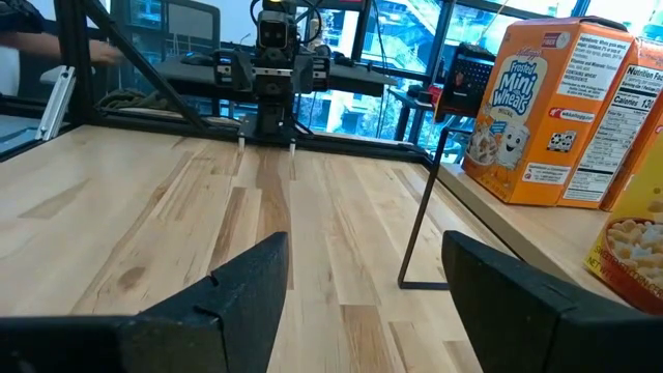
**Question:** Give me the side offset to the little yellow cardboard cereal box @ (625, 259), measured from the fingertips.
**Answer:** 5.0 inches to the right.

**Question:** find the forward offset of the little yellow cardboard cereal box @ (625, 259) from the fingertips along the gripper's pointing direction
**Answer:** 1.6 inches.

**Question:** What up/down adjustment of the end effector, in its own frame, centers it on the little yellow cardboard cereal box @ (625, 259)?
**Answer:** 1.3 inches down.

